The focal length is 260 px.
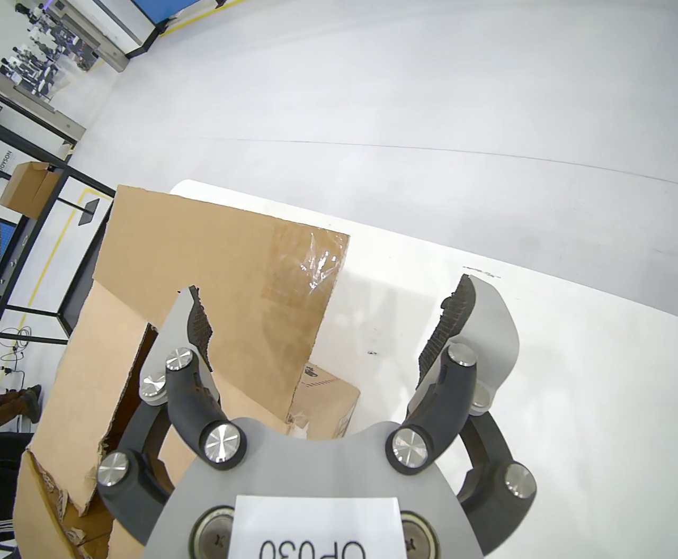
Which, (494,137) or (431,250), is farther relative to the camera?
(494,137)

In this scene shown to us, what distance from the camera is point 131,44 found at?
3142 millimetres

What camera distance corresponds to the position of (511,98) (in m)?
0.943

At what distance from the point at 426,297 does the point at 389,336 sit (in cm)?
6.1

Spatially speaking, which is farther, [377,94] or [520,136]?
[377,94]

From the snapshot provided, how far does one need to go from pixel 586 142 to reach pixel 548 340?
1.052 metres

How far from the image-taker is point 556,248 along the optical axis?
75.6 cm

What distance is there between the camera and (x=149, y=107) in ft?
7.933

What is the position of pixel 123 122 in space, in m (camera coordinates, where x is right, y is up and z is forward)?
(-2.164, 1.613, 2.598)

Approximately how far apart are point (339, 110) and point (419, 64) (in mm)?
449

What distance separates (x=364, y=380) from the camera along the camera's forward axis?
0.284 meters

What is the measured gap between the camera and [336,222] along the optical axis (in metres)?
0.359

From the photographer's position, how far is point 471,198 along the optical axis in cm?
90.9

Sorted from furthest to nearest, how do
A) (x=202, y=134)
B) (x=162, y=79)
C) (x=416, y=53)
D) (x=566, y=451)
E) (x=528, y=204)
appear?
(x=162, y=79) → (x=202, y=134) → (x=416, y=53) → (x=528, y=204) → (x=566, y=451)

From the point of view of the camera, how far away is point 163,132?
210.3 cm

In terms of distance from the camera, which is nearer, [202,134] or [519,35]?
[519,35]

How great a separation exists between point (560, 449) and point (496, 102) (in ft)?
4.116

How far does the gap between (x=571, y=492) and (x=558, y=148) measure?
1.096m

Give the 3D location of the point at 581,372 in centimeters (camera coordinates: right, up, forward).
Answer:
(22.9, -9.0, 20.4)

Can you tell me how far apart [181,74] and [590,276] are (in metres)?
3.347

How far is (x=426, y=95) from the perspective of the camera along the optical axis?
3.663ft

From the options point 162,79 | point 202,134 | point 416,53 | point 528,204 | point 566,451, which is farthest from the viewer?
point 162,79

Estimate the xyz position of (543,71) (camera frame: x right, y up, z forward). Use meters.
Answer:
(0.899, 0.821, 0.915)
